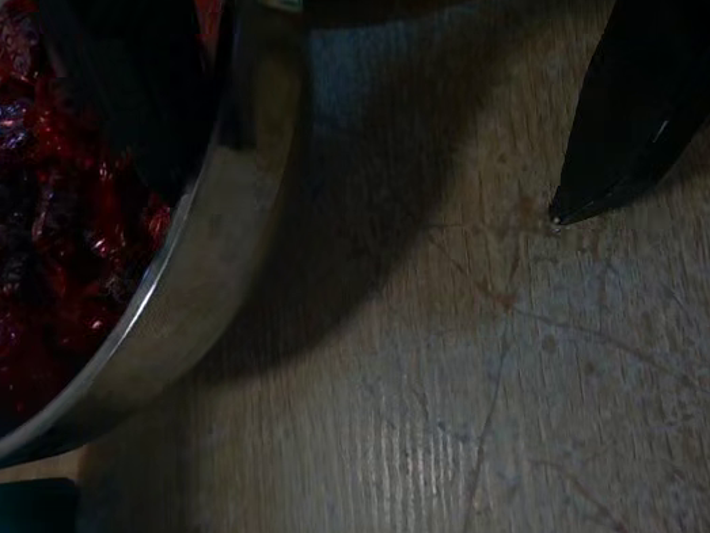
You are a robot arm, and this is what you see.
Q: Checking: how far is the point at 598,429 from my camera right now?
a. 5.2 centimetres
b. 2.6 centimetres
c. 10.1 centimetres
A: c.
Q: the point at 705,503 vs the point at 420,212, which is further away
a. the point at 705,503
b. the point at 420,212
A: b.
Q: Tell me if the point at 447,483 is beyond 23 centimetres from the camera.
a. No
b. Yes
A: a.
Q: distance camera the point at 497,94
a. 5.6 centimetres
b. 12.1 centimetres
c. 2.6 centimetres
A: b.
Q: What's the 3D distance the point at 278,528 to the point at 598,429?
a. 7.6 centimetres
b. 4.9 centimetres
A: a.
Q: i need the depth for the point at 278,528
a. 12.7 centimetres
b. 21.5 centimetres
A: a.
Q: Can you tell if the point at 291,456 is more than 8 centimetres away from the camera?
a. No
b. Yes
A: b.
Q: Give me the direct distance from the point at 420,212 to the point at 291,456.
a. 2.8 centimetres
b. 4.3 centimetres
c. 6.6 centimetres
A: c.
